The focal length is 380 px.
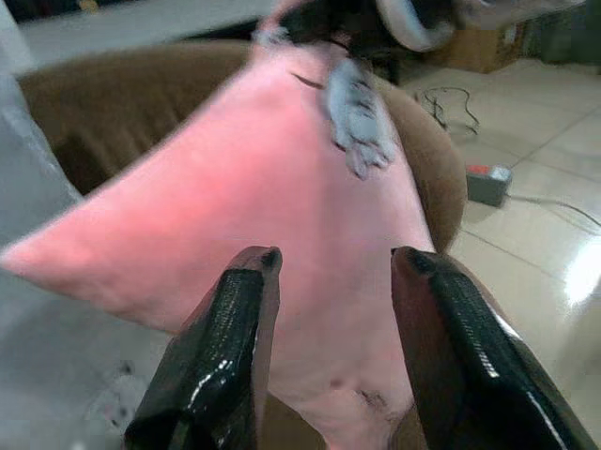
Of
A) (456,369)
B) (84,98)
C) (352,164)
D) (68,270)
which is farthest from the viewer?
(84,98)

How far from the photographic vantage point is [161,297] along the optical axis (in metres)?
0.199

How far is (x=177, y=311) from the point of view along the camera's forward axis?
0.678 feet

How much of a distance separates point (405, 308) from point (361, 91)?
0.197m

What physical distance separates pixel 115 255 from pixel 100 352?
0.922 ft

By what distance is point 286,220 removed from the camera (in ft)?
0.734

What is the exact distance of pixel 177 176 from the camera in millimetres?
195

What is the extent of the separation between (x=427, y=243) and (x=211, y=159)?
21.0cm

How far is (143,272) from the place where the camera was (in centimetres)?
18.9

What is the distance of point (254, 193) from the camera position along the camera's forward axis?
21.0 centimetres

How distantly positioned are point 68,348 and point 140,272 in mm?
264

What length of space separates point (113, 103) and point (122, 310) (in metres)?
0.458

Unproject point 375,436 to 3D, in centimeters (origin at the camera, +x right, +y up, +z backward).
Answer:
(6.6, -19.0, -35.2)

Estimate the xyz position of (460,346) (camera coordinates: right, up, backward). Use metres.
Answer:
(0.025, -0.019, -0.061)

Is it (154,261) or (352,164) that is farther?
(352,164)

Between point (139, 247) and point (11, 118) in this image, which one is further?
point (11, 118)

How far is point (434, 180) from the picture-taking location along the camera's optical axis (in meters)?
0.564

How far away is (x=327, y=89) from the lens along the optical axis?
0.763ft

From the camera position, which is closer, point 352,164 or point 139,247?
point 139,247

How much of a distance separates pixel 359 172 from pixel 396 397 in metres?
0.213

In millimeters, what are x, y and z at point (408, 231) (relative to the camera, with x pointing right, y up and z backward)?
(81, -1, -295)

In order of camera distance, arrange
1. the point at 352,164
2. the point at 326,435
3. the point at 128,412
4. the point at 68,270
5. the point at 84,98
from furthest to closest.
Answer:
1. the point at 84,98
2. the point at 128,412
3. the point at 326,435
4. the point at 352,164
5. the point at 68,270

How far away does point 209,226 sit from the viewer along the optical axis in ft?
0.655
